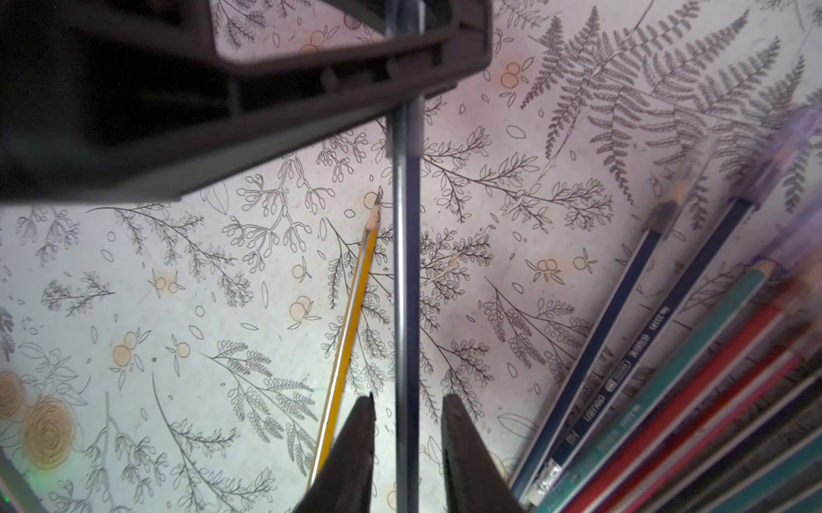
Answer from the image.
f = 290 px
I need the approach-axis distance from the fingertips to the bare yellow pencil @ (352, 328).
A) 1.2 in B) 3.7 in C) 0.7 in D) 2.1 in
D
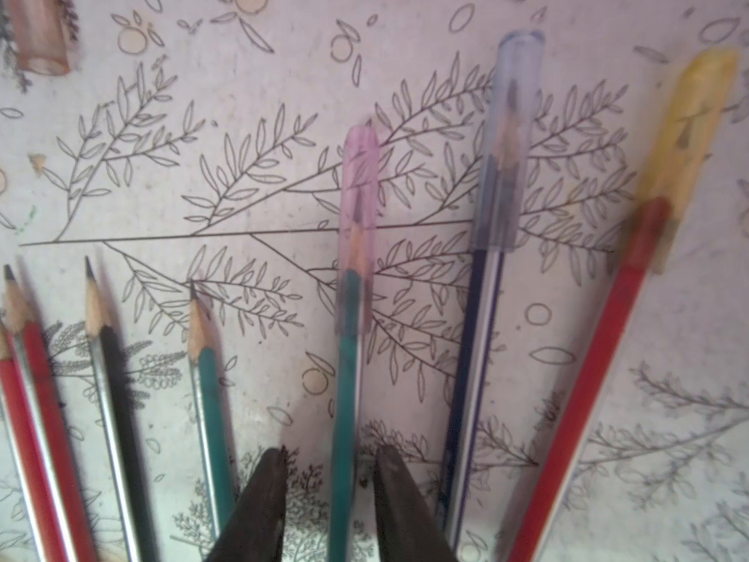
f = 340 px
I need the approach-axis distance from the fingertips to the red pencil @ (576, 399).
0.2 in
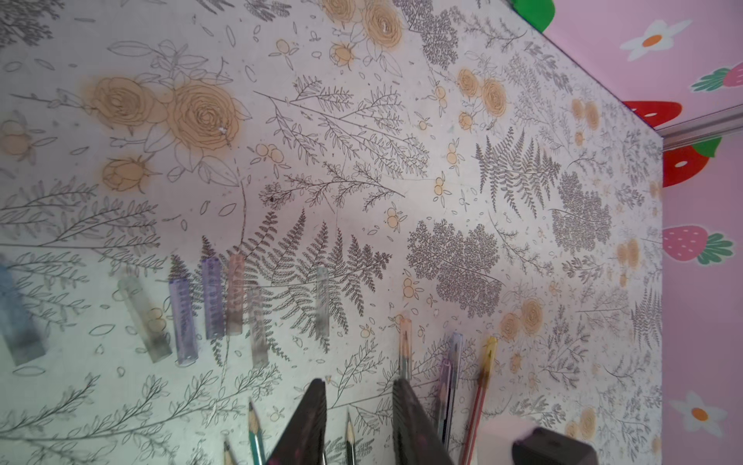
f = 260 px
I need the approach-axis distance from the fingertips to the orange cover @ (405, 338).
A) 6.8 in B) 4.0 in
B
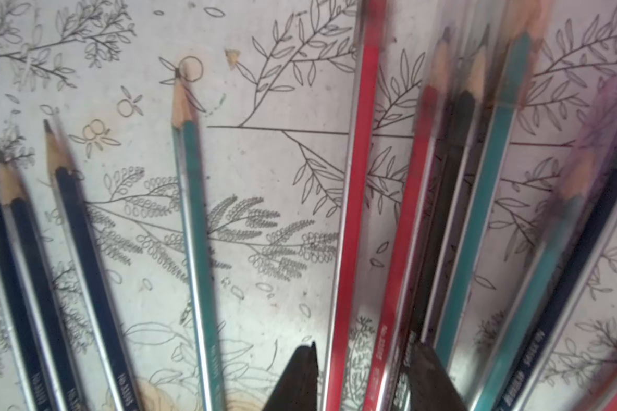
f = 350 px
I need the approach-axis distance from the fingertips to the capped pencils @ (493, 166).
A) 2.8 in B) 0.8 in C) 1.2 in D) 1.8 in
C
